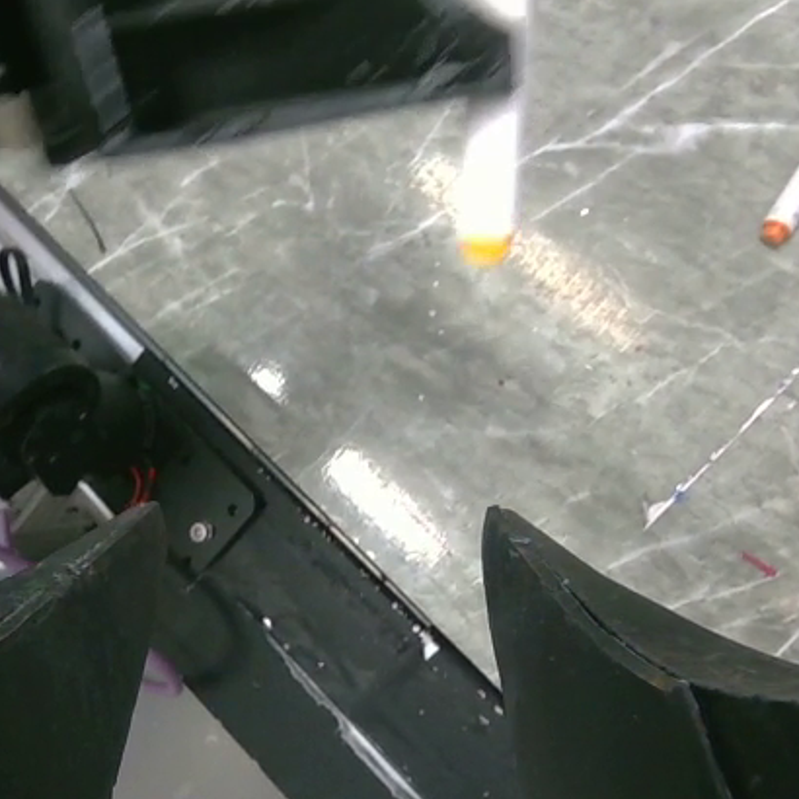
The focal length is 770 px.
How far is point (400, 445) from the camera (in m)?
0.403
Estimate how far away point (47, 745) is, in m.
0.093
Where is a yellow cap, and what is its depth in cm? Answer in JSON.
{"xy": [484, 252], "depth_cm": 17.5}
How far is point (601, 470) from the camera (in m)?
0.373
